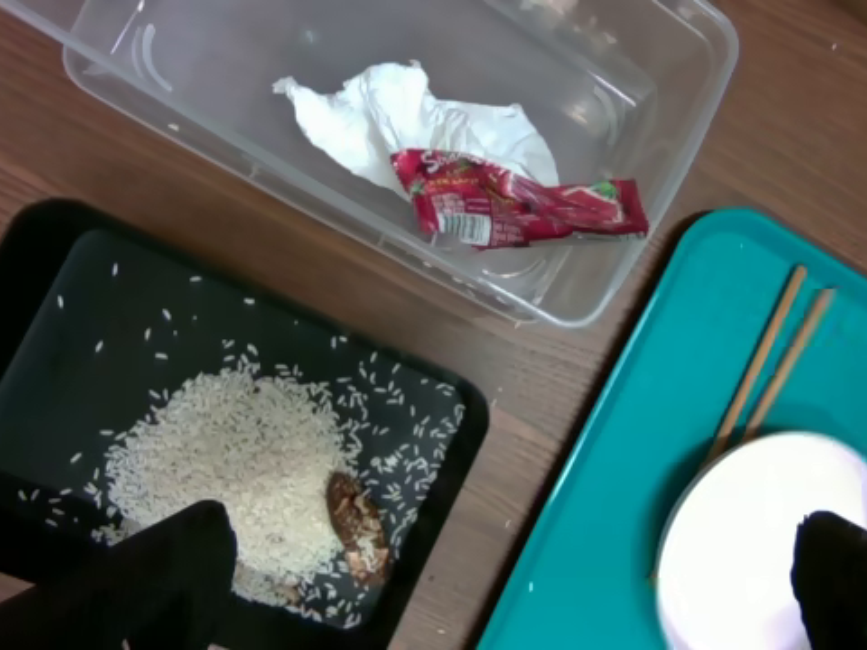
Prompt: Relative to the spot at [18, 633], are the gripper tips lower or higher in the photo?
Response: The gripper tips are higher in the photo.

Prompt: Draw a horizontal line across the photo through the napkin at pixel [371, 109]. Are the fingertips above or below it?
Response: The fingertips appear below the napkin at pixel [371, 109] in the photo.

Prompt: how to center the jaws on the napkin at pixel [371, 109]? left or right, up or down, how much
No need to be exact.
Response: Move the gripper 0.08 metres to the left and 0.04 metres up.

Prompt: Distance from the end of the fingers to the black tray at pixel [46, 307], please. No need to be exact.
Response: Distance is 0.36 metres.

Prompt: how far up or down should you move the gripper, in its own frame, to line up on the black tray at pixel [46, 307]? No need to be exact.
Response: The TCP, moving up or down in gripper coordinates to center on the black tray at pixel [46, 307], needs to go 0.06 metres down.

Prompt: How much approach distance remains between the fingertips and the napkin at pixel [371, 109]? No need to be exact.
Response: 0.27 metres forward.

